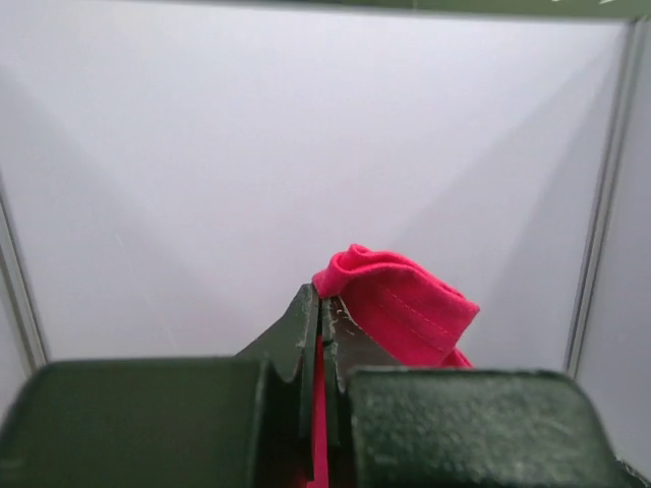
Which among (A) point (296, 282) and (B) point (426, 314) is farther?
(A) point (296, 282)

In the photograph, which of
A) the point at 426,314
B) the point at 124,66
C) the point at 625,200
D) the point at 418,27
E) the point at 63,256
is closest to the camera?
the point at 426,314

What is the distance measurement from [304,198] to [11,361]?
53.6cm

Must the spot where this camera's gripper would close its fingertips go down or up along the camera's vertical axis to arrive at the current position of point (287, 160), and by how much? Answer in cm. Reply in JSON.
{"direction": "up", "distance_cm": 17.5}

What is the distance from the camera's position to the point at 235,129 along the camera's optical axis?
66.4 cm

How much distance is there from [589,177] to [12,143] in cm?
113.1

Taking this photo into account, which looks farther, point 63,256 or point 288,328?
point 63,256

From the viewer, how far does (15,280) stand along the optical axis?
618 millimetres

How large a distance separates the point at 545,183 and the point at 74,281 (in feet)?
3.17

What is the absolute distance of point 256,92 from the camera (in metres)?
0.66

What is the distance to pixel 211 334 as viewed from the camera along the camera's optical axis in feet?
2.47

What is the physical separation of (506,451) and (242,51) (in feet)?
2.31

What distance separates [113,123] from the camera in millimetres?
607

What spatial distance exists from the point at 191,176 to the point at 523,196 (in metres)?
0.70

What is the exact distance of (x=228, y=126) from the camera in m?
0.66

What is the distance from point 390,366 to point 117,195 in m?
0.67

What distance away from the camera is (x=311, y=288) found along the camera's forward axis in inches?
5.52

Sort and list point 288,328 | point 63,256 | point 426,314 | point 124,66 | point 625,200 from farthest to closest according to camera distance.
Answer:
point 625,200
point 63,256
point 124,66
point 426,314
point 288,328

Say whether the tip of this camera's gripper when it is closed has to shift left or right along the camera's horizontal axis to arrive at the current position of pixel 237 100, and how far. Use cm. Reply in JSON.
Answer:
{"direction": "left", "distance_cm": 14.6}

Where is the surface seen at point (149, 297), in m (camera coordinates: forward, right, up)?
(0.698, -0.315, -0.088)

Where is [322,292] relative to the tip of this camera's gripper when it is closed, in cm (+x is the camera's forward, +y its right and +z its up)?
(-1.4, 0.1, 0.4)

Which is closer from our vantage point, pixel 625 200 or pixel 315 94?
pixel 315 94

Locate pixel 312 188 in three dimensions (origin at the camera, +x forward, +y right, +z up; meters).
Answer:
(0.733, -0.026, 0.109)

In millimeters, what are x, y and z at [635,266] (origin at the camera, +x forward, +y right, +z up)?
(875, 688, -43)

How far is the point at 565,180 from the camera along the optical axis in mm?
903

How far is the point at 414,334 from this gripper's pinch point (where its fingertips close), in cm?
3.6

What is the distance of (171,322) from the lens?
722 millimetres
